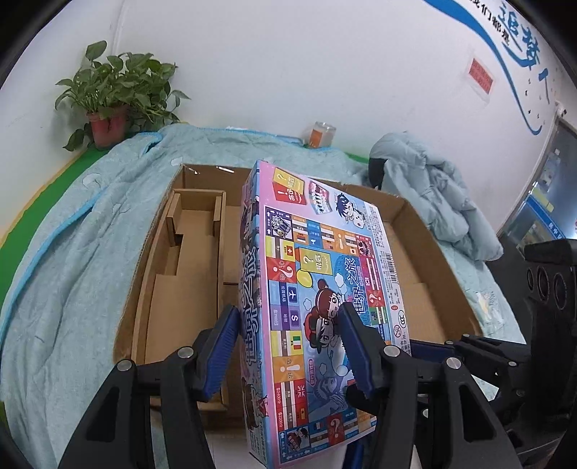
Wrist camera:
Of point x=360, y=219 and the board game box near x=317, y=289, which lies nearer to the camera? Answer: The board game box near x=317, y=289
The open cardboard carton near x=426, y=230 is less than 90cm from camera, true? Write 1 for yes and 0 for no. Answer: 1
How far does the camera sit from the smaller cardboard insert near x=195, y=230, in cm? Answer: Approx. 31cm
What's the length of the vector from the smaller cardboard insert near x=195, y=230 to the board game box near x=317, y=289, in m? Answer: Approx. 0.25m
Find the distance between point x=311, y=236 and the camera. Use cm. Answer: Approx. 13cm
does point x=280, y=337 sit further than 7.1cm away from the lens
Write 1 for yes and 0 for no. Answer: 1
